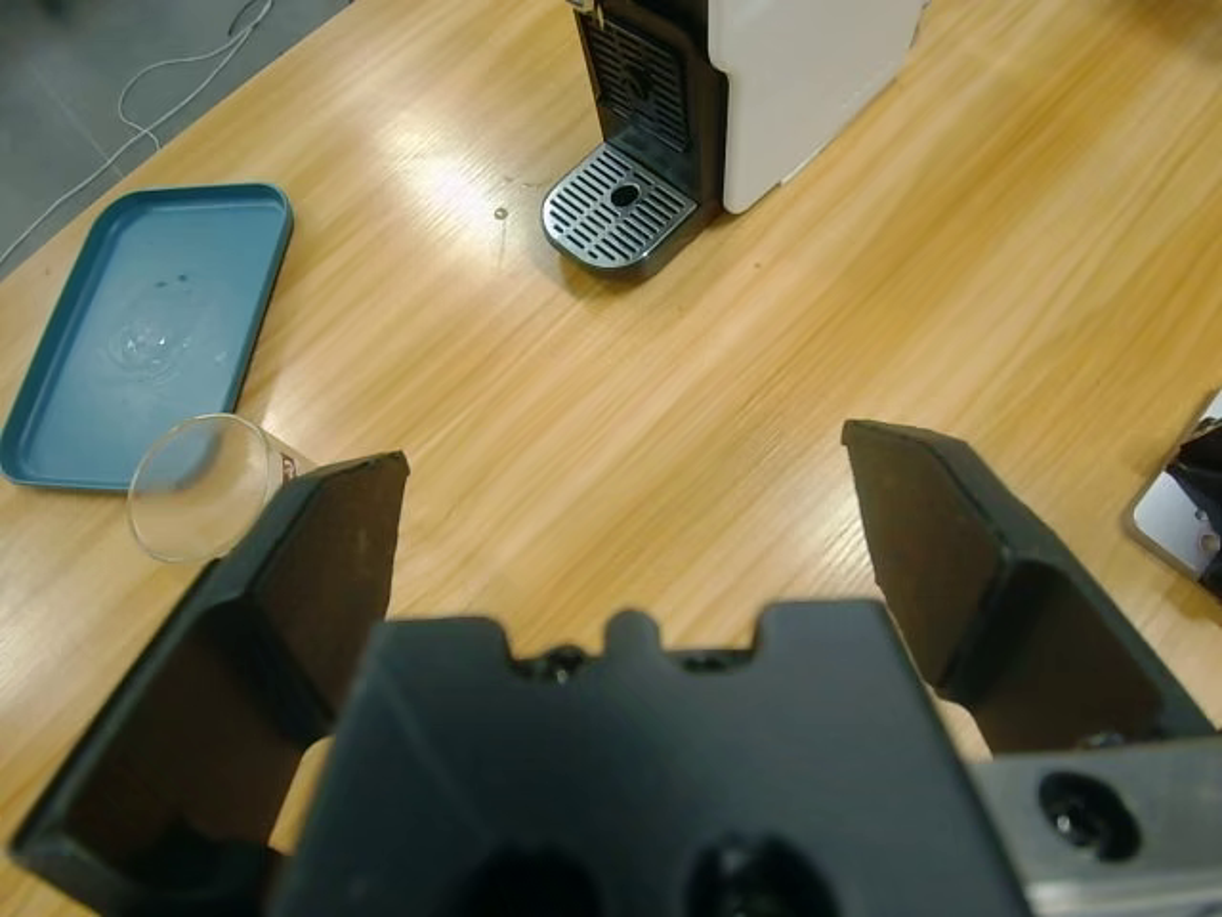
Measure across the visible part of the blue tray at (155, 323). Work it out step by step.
True size ≈ 23.8 cm
Edges: (89, 487), (215, 186)
Size in the image = √((215 − 89)² + (487 − 186)²) = 326 px
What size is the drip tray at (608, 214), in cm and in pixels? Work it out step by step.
True size ≈ 7.6 cm
Edges: (570, 255), (649, 172)
Size in the image = √((649 − 570)² + (255 − 172)²) = 115 px
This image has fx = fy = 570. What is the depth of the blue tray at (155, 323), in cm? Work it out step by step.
Depth = focal length × true size ÷ size in the image = 570 × 23.8 ÷ 326 = 41.6 cm
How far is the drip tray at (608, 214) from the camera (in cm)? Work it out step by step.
Depth = focal length × true size ÷ size in the image = 570 × 7.6 ÷ 115 = 37.7 cm
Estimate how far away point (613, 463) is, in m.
0.33
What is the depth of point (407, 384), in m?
0.36
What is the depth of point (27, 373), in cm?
38.5
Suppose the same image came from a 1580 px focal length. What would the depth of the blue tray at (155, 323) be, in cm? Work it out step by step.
Depth = focal length × true size ÷ size in the image = 1580 × 23.8 ÷ 326 = 115.3 cm
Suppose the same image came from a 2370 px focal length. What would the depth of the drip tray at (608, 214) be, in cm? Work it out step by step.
Depth = focal length × true size ÷ size in the image = 2370 × 7.6 ÷ 115 = 156.6 cm
